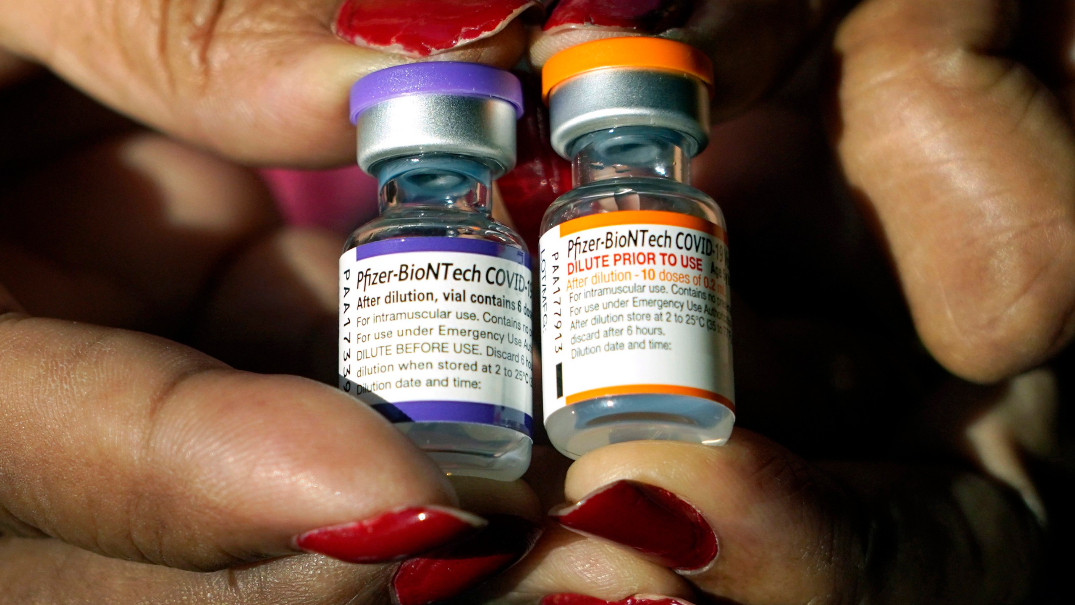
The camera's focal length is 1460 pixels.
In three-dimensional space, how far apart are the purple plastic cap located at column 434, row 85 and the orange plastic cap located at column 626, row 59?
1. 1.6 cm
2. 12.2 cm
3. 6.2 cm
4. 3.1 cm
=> 1
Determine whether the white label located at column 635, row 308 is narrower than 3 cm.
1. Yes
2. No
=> 1
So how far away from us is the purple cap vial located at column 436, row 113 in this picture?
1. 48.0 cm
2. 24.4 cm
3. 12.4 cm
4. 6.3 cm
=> 3
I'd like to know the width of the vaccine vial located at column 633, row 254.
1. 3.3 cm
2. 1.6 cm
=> 2
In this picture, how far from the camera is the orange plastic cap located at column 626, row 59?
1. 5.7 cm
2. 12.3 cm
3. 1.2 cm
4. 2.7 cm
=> 2
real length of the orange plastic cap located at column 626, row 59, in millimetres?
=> 14 mm.
